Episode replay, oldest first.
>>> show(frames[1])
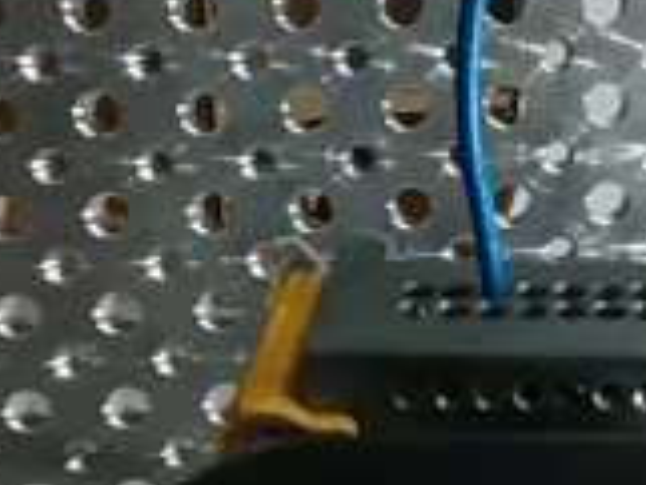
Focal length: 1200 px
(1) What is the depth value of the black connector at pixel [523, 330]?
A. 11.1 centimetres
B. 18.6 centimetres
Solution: A
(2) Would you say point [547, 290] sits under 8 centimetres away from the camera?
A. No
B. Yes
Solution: A
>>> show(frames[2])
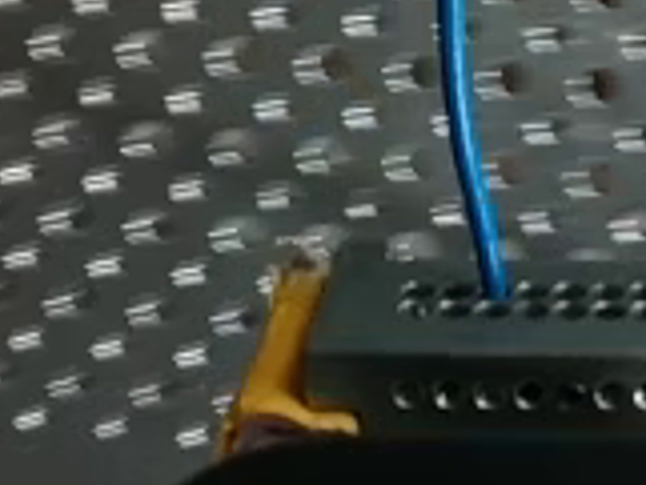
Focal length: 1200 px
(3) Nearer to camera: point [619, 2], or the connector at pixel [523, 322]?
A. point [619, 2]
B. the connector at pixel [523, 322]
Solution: B
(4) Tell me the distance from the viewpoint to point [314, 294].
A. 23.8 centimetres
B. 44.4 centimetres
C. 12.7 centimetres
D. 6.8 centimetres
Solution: C
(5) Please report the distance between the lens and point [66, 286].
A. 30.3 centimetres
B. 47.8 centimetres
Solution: A
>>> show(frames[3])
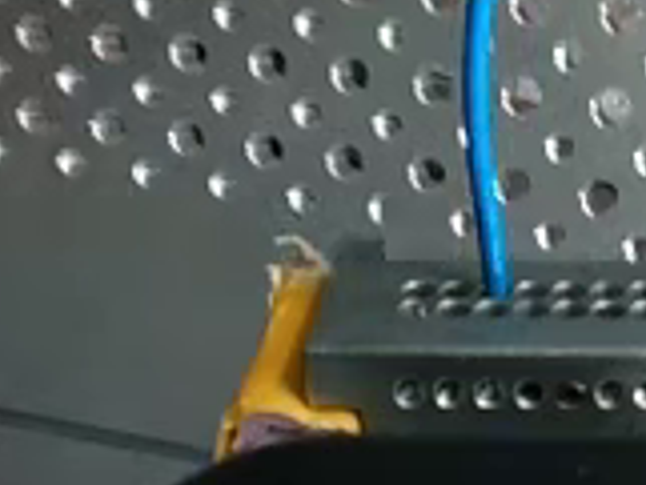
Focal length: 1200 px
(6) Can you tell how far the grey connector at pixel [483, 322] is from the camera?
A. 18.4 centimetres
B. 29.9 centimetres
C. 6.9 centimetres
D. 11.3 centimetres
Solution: D
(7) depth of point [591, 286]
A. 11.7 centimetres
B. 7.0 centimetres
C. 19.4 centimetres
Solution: A
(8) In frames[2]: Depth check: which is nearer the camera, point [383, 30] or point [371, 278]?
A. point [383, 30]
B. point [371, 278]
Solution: B
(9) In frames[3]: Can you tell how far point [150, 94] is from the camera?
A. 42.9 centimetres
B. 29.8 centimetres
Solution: B
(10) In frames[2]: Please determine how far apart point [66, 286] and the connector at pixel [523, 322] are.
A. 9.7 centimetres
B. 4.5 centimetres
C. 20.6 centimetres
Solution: C
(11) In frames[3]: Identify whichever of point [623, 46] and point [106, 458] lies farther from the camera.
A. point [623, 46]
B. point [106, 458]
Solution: B
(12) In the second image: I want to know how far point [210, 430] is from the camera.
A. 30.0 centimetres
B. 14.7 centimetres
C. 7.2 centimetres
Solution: A
